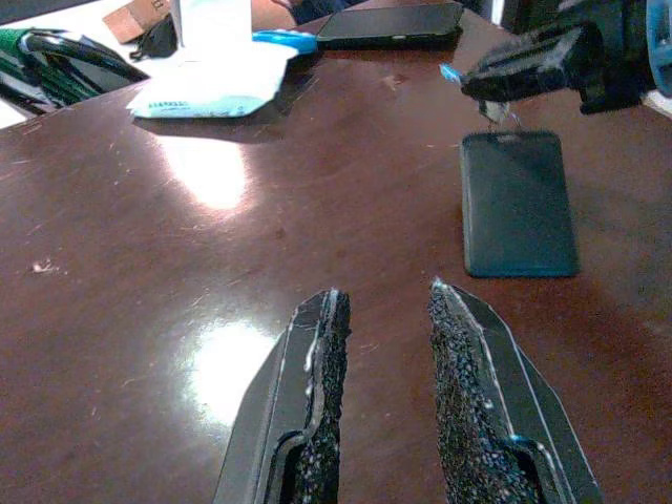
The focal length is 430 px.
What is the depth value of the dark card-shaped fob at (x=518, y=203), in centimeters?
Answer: ~26.6 cm
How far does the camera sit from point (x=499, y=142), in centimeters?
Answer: ~28.0 cm
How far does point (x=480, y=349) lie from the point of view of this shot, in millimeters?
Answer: ~81 mm
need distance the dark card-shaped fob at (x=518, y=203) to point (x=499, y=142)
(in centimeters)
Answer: ~4.5 cm
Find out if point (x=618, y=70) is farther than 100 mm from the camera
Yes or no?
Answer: yes
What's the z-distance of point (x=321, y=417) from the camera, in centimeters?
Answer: ~7.1 cm
